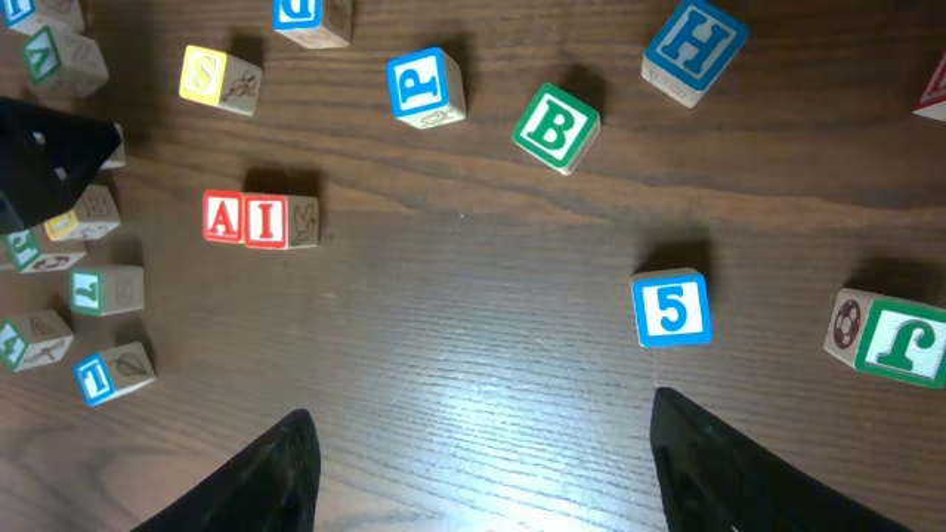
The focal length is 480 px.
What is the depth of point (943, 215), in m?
0.202
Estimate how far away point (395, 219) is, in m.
0.277
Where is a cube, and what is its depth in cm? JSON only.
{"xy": [668, 293], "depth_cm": 20.8}
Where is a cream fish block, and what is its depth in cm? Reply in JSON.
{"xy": [222, 80], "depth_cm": 26.9}
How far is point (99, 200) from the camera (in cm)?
33.1
